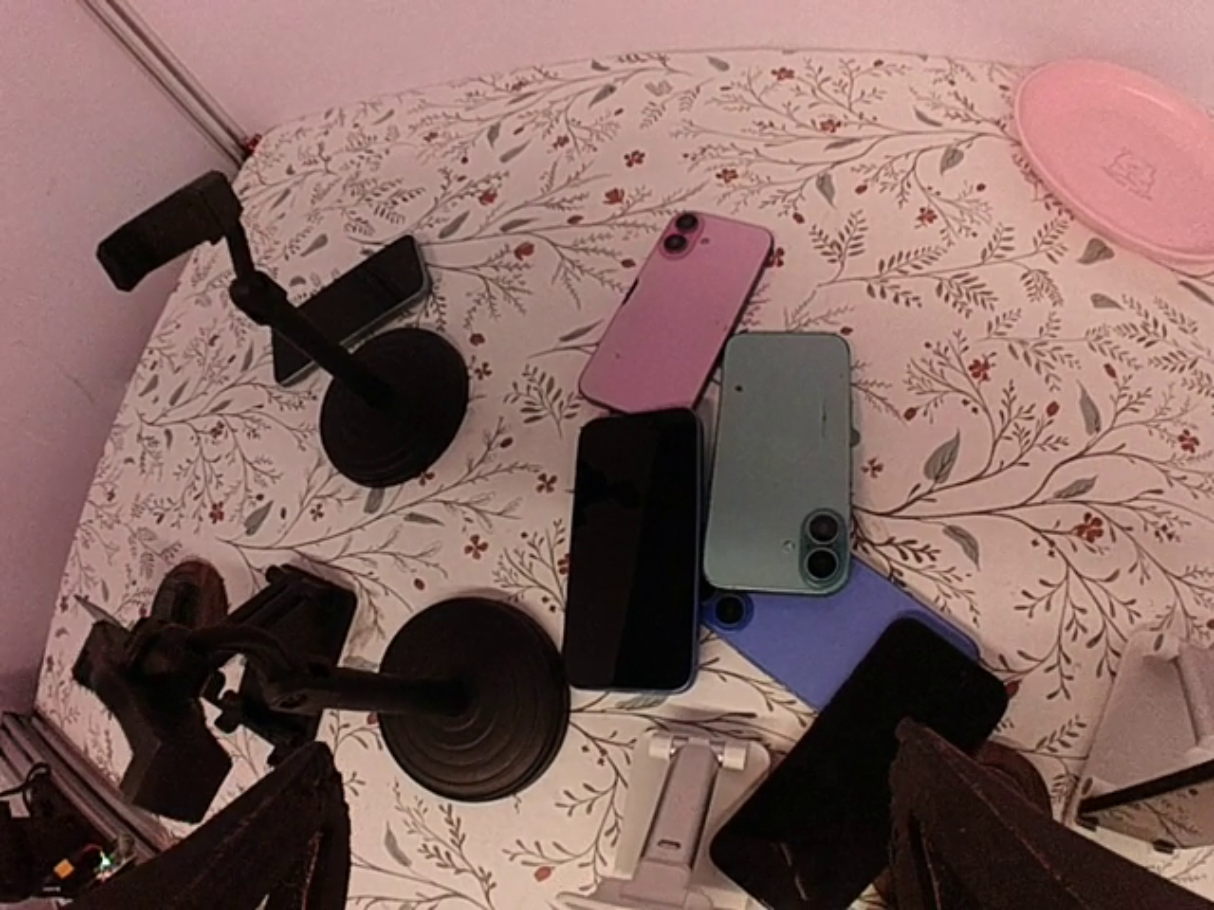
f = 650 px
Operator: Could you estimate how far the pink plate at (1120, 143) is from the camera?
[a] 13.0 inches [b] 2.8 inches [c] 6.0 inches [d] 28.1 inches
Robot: a
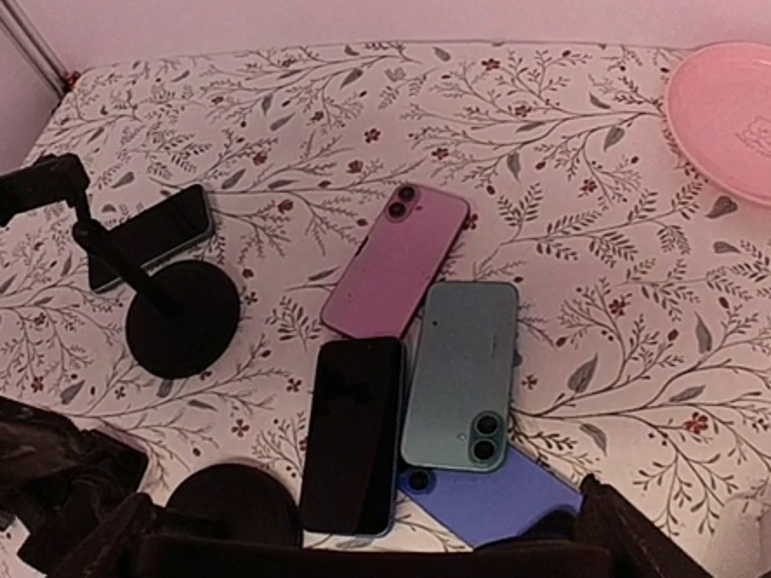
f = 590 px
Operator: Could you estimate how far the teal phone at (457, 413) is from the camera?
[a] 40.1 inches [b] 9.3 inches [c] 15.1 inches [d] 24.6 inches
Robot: c
